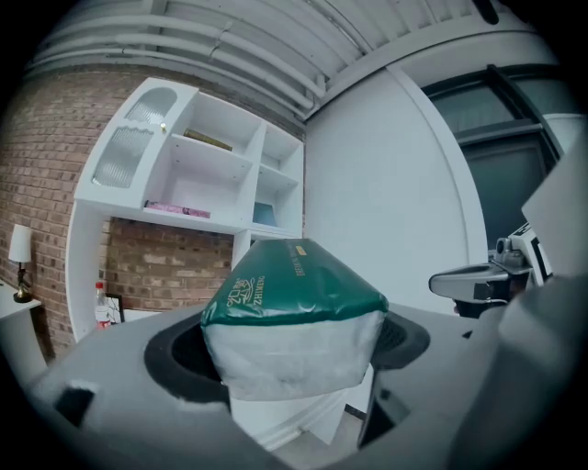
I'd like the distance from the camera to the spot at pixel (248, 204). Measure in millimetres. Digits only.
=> 573
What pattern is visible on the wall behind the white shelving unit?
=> A brick pattern
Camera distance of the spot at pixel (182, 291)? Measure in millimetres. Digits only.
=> 594
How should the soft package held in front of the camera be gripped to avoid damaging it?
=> Gently, without squeezing too hard
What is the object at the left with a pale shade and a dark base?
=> A table lamp
